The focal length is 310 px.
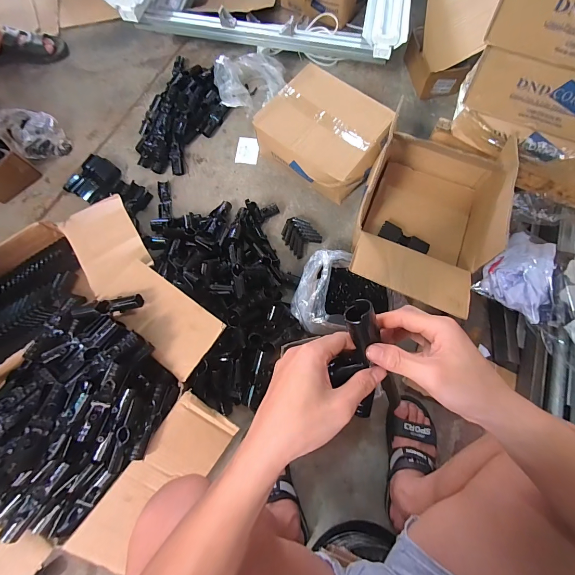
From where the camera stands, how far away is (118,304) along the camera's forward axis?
0.661 meters

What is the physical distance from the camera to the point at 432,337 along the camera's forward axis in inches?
11.60

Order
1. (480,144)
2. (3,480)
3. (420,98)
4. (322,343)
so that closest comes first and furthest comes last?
(322,343) < (3,480) < (480,144) < (420,98)

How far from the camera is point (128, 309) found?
2.190 feet

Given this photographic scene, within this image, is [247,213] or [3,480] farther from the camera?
[247,213]

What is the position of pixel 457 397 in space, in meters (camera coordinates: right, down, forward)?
(0.148, 0.095, 0.264)

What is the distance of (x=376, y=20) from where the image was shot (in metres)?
0.800

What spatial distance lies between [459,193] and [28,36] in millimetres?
1484

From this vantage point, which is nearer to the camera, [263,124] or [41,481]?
[41,481]

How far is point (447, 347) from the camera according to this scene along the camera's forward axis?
0.280 m

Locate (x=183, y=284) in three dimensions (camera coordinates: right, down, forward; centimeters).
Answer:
(-23.2, -1.2, 72.5)

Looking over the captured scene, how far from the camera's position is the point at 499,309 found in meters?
0.749

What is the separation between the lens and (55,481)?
0.558 metres

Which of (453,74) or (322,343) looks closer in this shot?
(322,343)

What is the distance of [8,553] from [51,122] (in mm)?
1016

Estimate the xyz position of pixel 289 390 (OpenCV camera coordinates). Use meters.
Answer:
(0.003, 0.090, 0.285)

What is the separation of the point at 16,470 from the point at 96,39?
1.298 metres

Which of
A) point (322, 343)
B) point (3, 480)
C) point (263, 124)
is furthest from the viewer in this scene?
point (263, 124)

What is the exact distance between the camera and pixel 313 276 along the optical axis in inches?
28.60

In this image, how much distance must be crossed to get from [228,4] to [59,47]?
605 millimetres

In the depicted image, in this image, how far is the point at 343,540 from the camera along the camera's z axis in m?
0.673

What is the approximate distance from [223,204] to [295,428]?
715mm

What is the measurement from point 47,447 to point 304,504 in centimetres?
49.1
